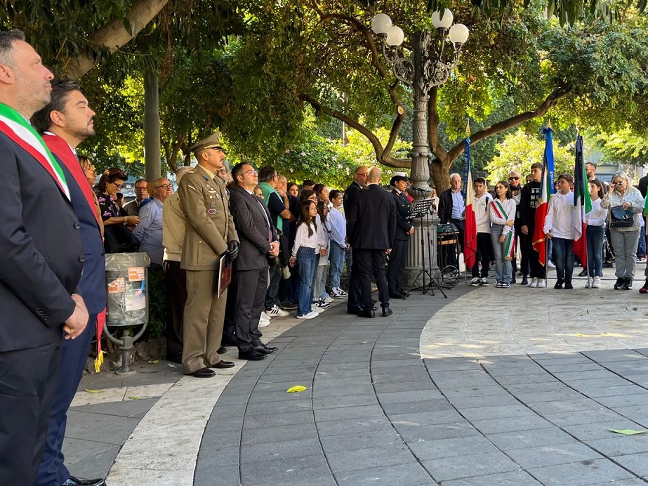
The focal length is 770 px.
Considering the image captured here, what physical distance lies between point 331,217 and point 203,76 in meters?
8.80

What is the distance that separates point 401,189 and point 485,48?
753cm

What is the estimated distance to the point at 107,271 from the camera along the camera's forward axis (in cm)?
673

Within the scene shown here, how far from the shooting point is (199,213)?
677cm

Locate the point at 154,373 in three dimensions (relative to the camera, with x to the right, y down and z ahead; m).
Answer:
(-1.52, 1.18, 7.09)

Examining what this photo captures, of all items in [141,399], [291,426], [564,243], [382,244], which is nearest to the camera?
[291,426]

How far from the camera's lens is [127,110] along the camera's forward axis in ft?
68.0

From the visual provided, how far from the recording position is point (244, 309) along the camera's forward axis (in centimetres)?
758

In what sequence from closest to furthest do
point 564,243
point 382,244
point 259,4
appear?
point 382,244
point 564,243
point 259,4

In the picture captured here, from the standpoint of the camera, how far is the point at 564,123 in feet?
75.2

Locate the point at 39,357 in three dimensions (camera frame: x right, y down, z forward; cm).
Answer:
(-110, 44, 308)

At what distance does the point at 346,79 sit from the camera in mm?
19765

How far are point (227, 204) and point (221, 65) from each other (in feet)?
42.5

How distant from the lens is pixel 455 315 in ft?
32.1

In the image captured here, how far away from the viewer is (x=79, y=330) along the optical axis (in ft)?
10.3

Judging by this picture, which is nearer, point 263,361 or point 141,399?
point 141,399

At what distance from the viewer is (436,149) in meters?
20.6

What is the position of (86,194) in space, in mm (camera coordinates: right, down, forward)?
(-1233, -256, 4056)

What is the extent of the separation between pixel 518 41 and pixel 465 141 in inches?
133

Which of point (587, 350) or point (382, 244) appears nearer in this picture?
point (587, 350)

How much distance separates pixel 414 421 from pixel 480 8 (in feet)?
15.2

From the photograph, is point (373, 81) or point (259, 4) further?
point (373, 81)

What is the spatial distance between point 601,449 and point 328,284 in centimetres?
841
